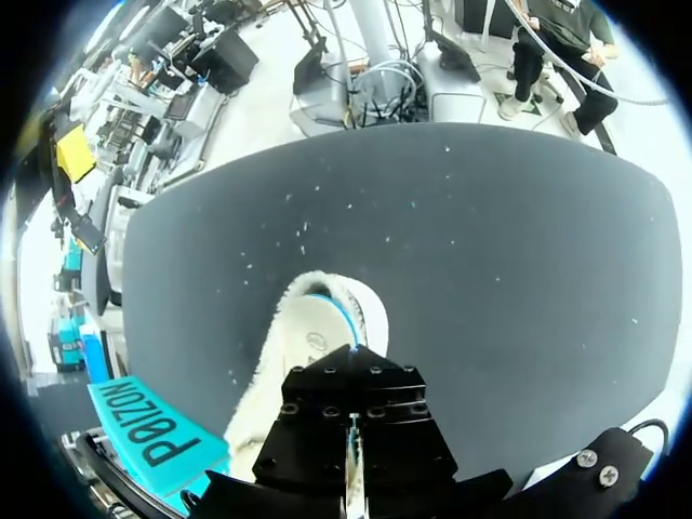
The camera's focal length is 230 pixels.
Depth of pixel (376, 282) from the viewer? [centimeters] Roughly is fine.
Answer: Pixel (376, 282) sits about 18 cm away.
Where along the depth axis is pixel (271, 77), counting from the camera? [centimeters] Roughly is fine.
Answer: 125 cm, roughly.
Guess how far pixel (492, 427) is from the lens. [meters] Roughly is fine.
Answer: 0.14 m or so.
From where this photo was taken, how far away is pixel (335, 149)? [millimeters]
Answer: Pixel (335, 149) sits about 202 mm away.
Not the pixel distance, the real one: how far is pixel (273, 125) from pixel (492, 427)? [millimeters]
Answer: Straight line: 1560 mm.
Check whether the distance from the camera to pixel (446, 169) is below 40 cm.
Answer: yes
